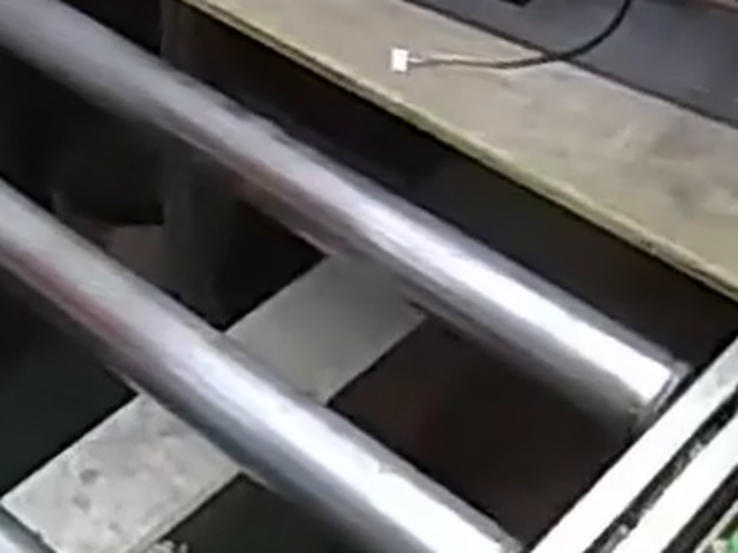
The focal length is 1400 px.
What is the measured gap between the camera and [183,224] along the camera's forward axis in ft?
4.714

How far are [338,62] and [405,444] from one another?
0.594 meters

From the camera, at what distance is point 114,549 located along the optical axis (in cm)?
87.1

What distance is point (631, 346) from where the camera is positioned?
2.407 feet

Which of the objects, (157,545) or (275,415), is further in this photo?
(157,545)

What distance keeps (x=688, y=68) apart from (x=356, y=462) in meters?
0.379

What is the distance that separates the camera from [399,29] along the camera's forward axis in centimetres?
91.2

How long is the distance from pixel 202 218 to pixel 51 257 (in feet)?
2.282

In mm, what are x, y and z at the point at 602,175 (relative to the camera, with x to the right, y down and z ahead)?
(130, -56, 797)

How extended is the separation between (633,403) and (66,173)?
3.406 ft

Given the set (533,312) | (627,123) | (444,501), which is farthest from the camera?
(627,123)

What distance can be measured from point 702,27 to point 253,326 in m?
0.364

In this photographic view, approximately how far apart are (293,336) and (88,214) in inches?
28.53

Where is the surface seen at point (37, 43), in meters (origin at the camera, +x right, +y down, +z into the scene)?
(-0.220, -0.155, 0.909)

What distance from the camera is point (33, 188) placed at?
162.0 centimetres

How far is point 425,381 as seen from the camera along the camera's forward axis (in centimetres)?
137.2

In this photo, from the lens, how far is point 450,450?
1378 millimetres

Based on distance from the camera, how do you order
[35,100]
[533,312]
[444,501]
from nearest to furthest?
[444,501] → [533,312] → [35,100]

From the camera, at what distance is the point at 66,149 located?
1.612 meters

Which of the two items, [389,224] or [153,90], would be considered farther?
[153,90]

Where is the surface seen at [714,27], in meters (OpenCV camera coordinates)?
(0.220, -0.160, 0.917)

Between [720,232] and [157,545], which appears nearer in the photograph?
[720,232]

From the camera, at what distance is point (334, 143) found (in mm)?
1252
